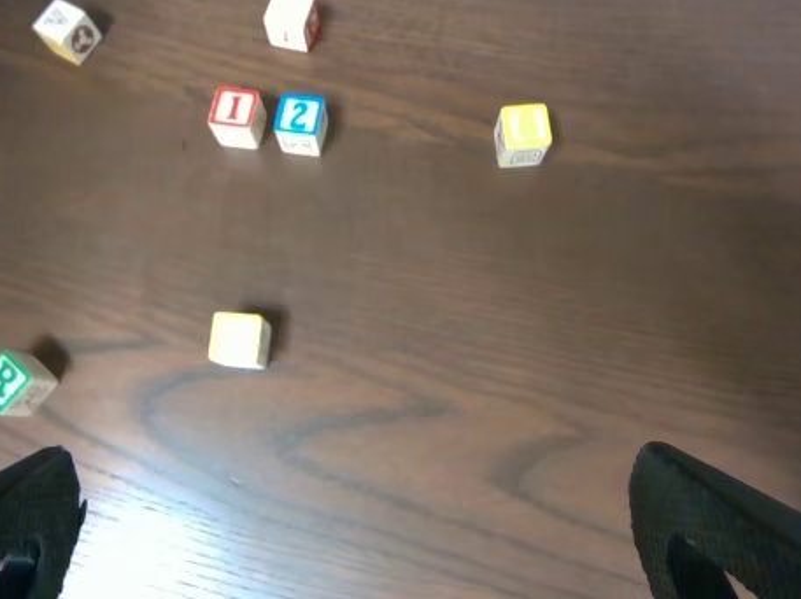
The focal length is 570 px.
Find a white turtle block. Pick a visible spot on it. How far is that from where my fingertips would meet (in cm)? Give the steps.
Where the fingertips would meet: at (343, 489), depth ≈ 9.5 cm
White turtle block: at (63, 27), depth ≈ 42.2 cm
Forward = object depth − fingertip depth = 42.2 − 9.5 = 32.7 cm
Right of the fingertips ≈ -21.0 cm
Down from the fingertips ≈ -22.5 cm
Distance = √(forward² + right² + down²) = √(32.7² + (-21.0)² + (-22.5)²) = 44.9 cm
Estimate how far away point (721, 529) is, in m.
0.07
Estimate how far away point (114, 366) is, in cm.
38.0
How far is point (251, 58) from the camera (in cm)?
43.7
